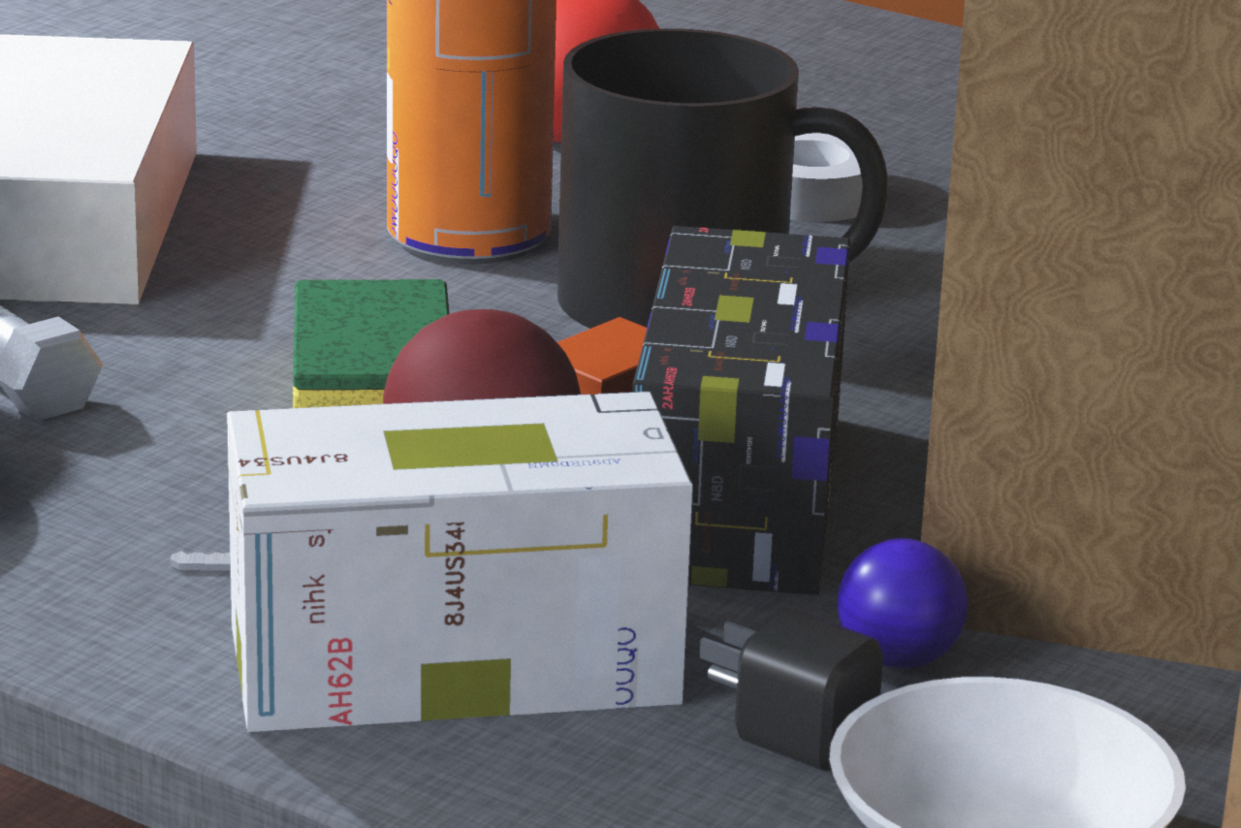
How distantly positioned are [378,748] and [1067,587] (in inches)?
8.78

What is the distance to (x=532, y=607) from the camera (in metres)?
0.941

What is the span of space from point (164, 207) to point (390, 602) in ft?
1.290

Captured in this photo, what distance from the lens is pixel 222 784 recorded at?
0.922 m

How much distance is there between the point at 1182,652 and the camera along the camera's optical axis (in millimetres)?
998

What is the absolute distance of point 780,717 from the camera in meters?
0.929

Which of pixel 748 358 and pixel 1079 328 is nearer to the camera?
pixel 1079 328

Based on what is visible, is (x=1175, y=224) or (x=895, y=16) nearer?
(x=1175, y=224)

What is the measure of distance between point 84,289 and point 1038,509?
1.352 feet

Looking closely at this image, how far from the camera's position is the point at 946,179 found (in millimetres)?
1373

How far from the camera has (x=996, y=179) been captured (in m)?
0.950

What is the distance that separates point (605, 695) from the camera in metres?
0.958

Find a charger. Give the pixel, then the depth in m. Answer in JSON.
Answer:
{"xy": [795, 682], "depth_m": 0.921}

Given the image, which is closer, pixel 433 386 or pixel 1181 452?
pixel 1181 452

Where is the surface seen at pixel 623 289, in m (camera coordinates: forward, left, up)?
(1.202, -0.001, 0.047)

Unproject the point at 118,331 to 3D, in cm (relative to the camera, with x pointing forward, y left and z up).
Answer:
(120.2, 18.8, 3.1)

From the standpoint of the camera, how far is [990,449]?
38.83 inches

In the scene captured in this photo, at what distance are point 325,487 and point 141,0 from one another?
0.690m
